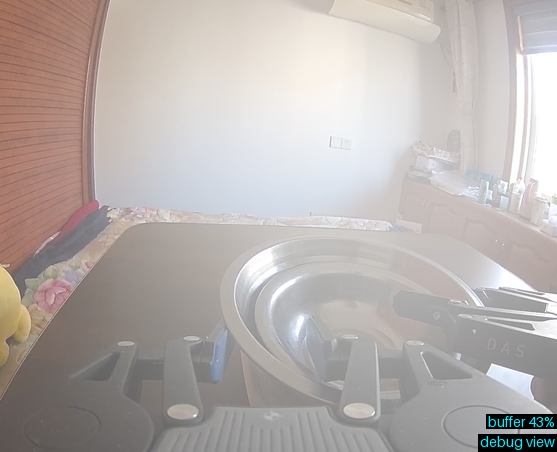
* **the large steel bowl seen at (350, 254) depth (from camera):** 23.3 cm
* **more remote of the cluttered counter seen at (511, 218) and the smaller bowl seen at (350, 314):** the cluttered counter
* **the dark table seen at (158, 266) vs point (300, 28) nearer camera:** the dark table seen at (158, 266)
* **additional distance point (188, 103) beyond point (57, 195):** 104.5 cm
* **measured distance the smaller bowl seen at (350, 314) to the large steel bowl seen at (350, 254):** 4.8 cm
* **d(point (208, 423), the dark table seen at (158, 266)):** 32.2 cm
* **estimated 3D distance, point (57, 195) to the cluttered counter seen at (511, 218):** 198.7 cm
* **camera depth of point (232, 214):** 145.7 cm
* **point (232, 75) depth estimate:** 187.7 cm
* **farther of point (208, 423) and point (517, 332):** point (517, 332)
